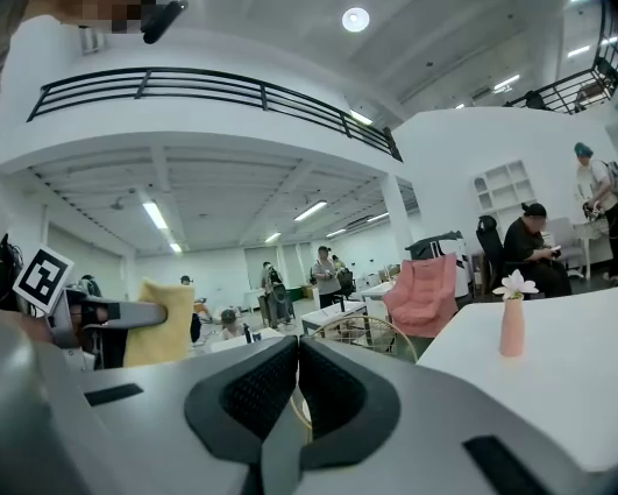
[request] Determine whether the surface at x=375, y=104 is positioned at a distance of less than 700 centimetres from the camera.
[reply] Yes
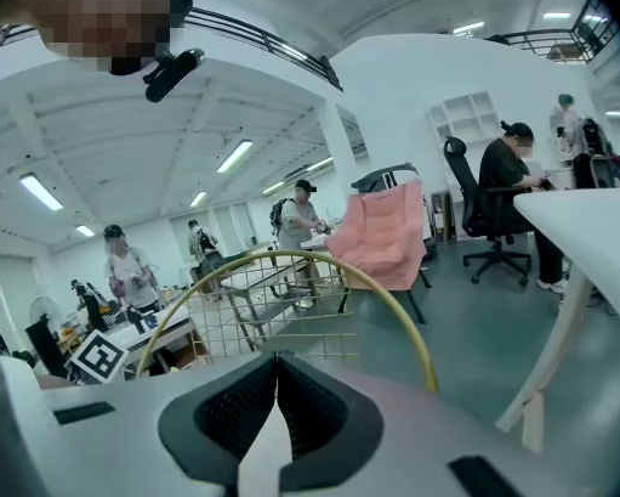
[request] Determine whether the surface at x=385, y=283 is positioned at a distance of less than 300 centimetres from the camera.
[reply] Yes
